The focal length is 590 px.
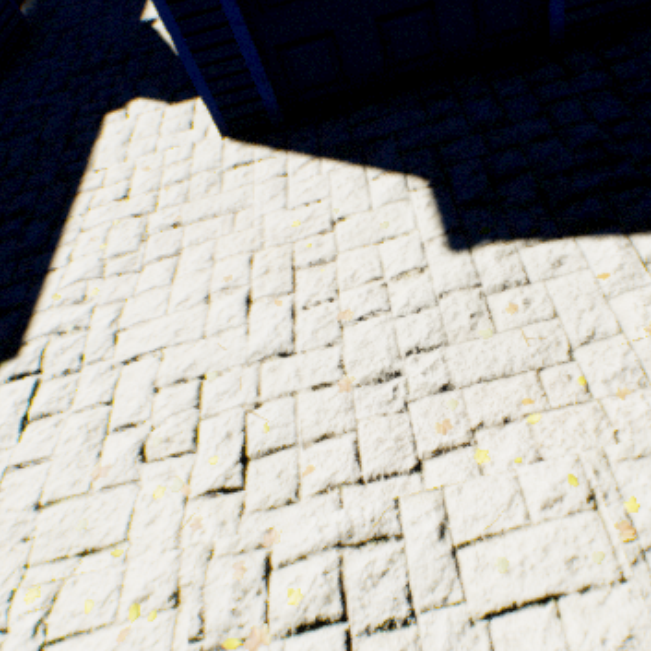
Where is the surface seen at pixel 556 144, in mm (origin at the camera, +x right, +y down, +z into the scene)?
(2201, -1714, 5319)

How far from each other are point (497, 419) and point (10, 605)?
332cm

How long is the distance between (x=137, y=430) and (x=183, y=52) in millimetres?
4055

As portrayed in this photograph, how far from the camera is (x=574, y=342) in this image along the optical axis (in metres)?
3.91

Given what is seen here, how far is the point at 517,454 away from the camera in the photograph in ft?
11.6

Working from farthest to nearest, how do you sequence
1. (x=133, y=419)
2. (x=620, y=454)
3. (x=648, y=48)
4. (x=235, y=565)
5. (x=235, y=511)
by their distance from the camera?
(x=648, y=48) → (x=133, y=419) → (x=235, y=511) → (x=235, y=565) → (x=620, y=454)

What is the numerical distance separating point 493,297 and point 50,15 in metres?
11.7

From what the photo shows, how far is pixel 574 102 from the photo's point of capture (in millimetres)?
5651

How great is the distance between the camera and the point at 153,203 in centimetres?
672

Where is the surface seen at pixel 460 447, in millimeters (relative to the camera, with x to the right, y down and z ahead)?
(886, 782, 3710)

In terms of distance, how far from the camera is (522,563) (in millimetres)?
3145

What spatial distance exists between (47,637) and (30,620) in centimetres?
19

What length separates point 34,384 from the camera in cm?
540

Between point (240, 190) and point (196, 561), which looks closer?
point (196, 561)

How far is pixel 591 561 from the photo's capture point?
303 centimetres

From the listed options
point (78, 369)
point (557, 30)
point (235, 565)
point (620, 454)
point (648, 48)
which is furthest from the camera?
point (557, 30)

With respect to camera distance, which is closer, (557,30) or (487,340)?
(487,340)

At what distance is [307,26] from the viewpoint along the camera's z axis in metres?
6.33

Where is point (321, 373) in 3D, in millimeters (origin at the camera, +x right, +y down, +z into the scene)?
(6, 357, 4467)

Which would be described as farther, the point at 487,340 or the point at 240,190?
the point at 240,190

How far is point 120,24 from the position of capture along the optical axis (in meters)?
10.9

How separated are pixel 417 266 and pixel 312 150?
2328mm

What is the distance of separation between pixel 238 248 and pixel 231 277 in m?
0.40
